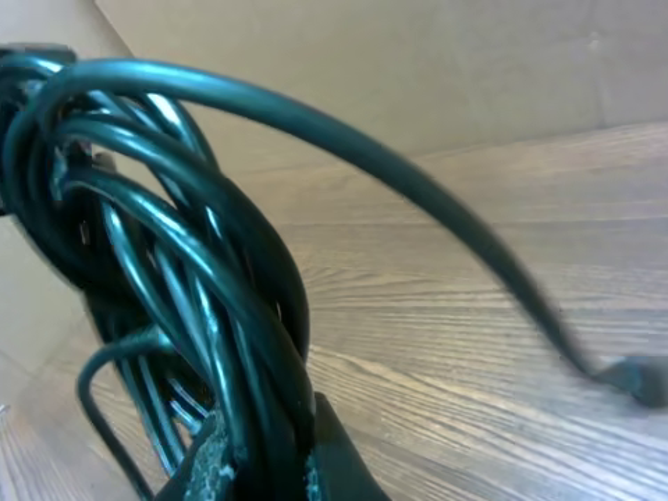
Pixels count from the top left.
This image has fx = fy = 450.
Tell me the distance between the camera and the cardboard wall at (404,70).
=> 0.643 m
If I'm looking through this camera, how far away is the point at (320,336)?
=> 0.562 m
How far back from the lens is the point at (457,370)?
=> 0.446 m
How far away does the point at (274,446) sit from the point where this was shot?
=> 0.071 m
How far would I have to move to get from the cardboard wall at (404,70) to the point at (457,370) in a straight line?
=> 0.417 m
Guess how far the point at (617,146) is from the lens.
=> 0.554 m
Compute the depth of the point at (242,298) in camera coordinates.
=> 0.071 m
